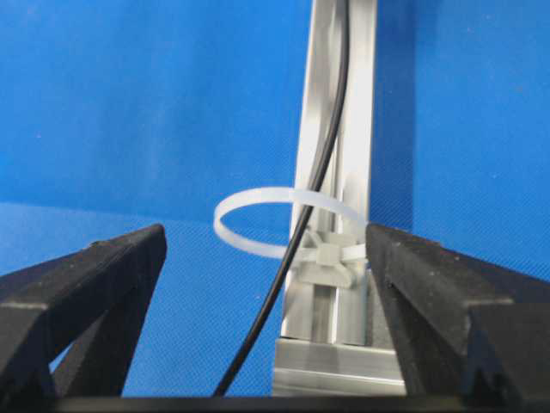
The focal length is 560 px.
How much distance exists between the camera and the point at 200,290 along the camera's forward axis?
23.2 cm

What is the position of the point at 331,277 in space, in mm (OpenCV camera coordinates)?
(21, 22, 200)

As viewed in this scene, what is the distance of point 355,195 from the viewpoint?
0.216 meters

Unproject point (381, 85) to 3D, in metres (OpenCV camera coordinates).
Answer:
(0.053, -0.063, 0.272)

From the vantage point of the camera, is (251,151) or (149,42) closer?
(251,151)

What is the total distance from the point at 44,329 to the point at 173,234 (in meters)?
0.159

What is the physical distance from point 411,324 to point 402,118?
156mm

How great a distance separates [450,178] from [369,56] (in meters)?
0.065

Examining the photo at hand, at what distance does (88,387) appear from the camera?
0.374ft

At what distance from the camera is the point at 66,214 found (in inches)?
9.71

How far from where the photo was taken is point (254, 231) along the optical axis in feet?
0.795

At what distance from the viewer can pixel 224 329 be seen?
0.225 m

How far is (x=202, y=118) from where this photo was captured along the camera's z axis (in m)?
0.266

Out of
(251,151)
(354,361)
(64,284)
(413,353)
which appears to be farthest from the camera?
(251,151)

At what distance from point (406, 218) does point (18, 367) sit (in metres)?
0.193

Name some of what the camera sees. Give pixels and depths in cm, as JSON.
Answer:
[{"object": "frame bar", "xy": [357, 103], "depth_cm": 23.1}]

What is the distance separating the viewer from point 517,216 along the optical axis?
243mm

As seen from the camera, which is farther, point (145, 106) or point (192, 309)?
point (145, 106)
